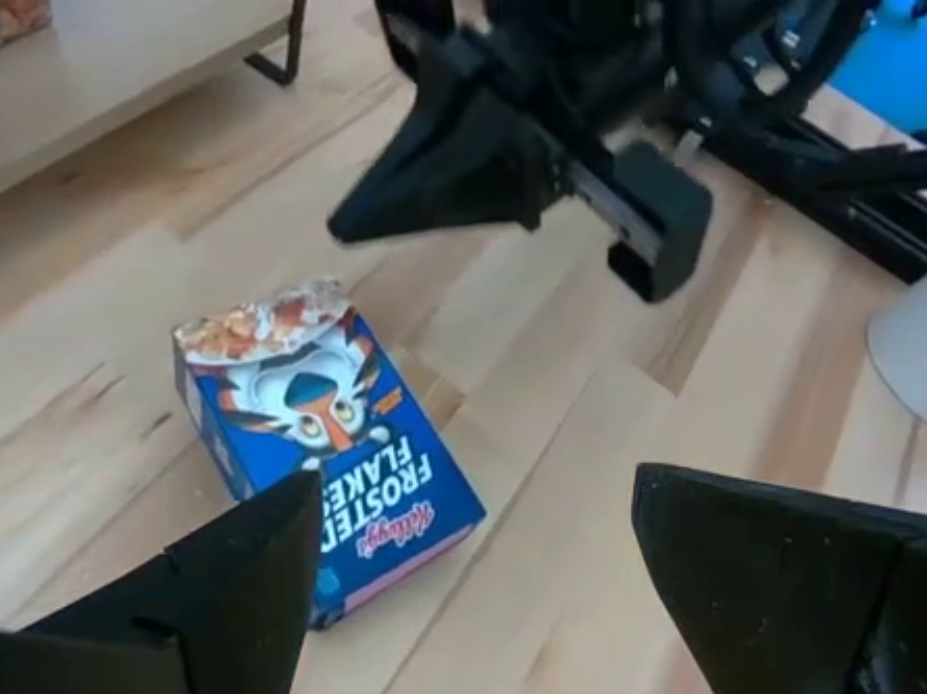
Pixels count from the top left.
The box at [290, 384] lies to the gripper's left.
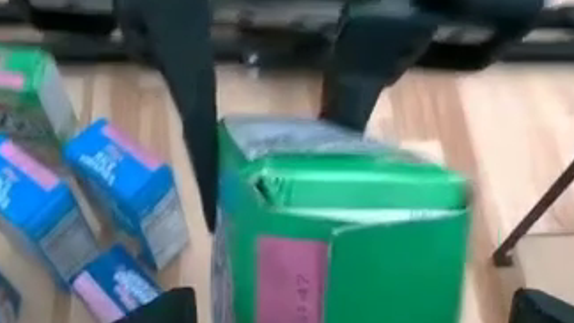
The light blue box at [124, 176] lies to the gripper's left.
